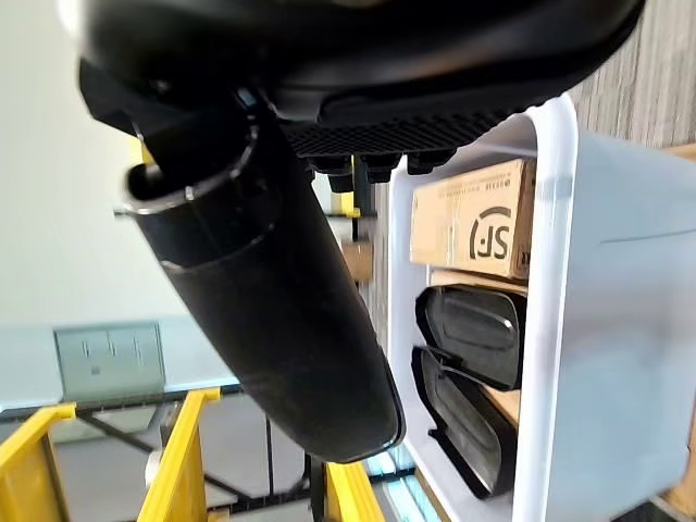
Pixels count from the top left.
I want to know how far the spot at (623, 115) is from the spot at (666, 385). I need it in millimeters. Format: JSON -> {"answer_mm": 546}
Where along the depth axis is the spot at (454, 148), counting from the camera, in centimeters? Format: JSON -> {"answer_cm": 8.3}
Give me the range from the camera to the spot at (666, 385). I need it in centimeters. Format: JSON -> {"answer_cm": 39.1}
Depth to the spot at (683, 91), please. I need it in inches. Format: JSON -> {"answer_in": 21.6}
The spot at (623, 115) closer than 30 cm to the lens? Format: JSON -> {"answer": false}
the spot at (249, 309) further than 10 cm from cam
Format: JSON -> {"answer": false}
